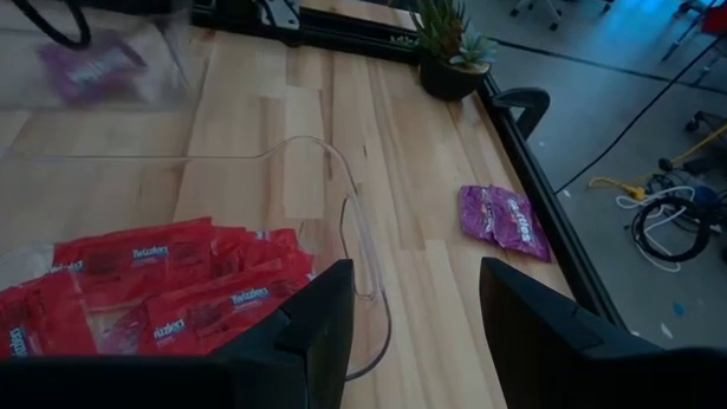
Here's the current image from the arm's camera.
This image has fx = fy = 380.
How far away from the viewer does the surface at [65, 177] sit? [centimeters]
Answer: 32.7cm
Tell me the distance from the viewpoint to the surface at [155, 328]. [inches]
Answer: 9.7in
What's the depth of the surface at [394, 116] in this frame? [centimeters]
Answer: 50.1cm
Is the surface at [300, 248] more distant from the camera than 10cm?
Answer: Yes
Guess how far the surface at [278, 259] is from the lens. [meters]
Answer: 0.301m
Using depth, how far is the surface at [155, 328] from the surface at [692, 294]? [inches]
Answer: 87.7in
